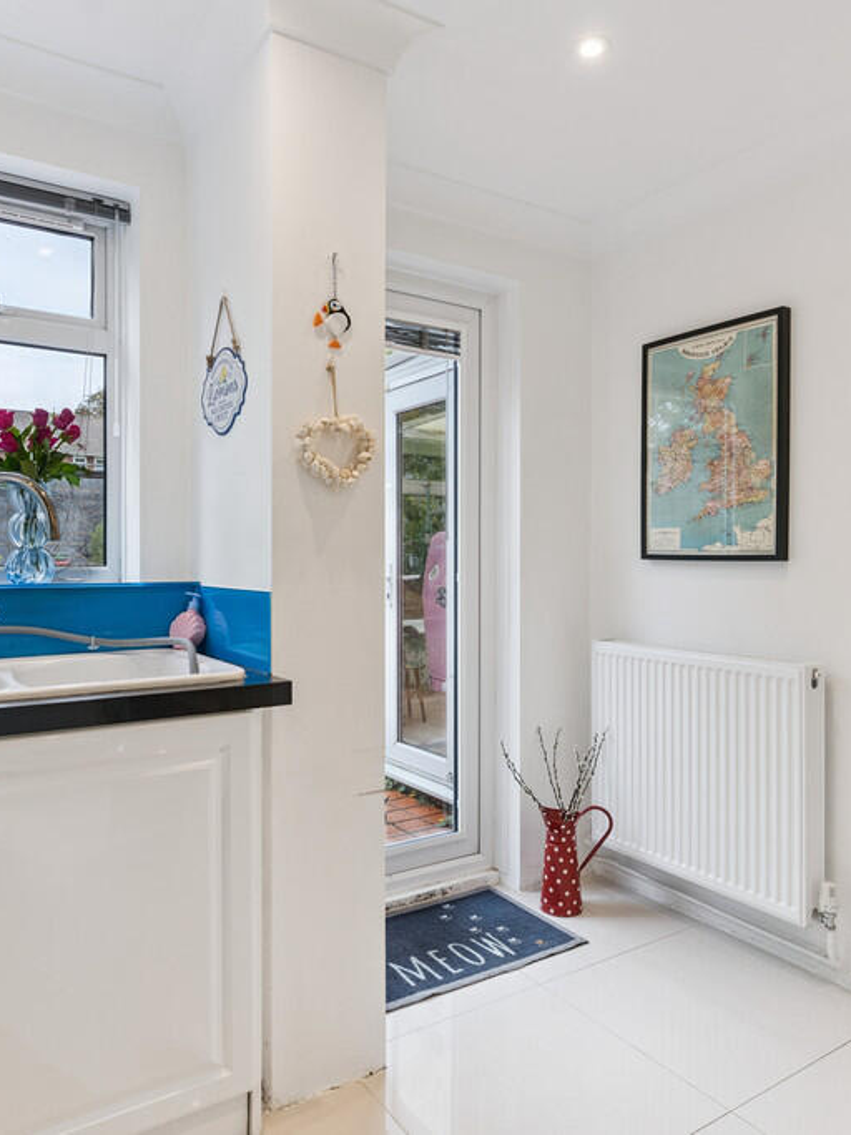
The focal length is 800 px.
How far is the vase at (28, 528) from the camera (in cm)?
195.4
